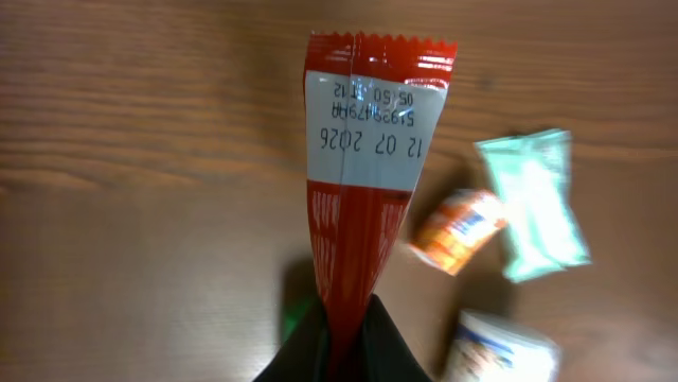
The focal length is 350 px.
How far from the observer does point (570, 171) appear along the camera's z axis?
1.156 ft

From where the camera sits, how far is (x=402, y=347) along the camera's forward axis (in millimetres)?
65

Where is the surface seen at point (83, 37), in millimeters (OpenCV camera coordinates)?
(-198, -117, 259)

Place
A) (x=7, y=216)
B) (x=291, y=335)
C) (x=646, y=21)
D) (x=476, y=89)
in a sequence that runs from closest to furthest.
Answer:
(x=291, y=335) → (x=7, y=216) → (x=476, y=89) → (x=646, y=21)

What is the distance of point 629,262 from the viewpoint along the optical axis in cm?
37.0

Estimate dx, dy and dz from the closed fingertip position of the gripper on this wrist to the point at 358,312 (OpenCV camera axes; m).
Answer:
(0.005, -0.006, -0.017)

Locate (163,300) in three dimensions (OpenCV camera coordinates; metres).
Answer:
(-0.144, 0.088, 0.275)

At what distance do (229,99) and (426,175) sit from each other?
0.185 m

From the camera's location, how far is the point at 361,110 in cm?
7.5

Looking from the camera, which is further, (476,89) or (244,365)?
(476,89)

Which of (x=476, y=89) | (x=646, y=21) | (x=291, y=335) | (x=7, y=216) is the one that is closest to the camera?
(x=291, y=335)

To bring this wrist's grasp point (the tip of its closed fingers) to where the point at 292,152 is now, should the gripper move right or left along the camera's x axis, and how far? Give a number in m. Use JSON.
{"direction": "left", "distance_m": 0.041}

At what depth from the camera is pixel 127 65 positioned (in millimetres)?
266

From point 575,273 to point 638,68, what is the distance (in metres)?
0.231

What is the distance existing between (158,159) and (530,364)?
1.082 ft

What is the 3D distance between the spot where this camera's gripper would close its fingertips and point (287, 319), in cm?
22.0

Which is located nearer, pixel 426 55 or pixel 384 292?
pixel 426 55

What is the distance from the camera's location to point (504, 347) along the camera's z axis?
0.265 metres

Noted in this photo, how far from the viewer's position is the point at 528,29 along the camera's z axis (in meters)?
0.339

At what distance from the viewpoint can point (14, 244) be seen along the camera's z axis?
0.830ft

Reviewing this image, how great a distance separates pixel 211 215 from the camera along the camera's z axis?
28.1 cm

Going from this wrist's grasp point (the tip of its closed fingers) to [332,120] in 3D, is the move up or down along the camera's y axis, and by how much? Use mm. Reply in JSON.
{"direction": "up", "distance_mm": 49}

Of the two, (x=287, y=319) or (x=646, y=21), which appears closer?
(x=287, y=319)

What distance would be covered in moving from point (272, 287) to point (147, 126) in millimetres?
164

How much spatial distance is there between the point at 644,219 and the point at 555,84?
0.182 meters

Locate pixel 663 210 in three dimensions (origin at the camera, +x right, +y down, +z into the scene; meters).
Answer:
(0.357, 0.021, 0.379)
